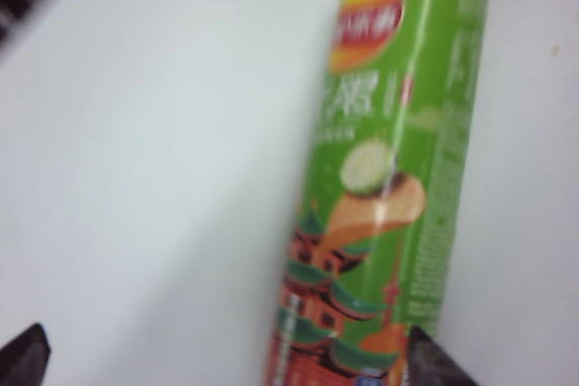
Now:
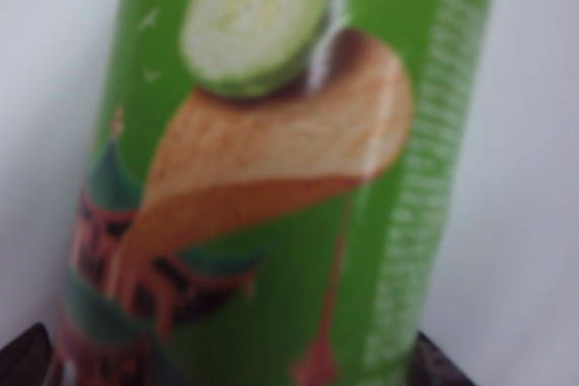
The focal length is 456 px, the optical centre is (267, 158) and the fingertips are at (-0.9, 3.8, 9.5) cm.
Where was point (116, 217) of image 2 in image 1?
[314, 237]
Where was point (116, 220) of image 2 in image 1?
[314, 238]
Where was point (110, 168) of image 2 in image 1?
[311, 220]
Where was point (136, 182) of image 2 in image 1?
[323, 224]
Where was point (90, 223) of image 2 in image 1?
[301, 241]
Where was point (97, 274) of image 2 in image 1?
[306, 258]
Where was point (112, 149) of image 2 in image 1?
[312, 213]
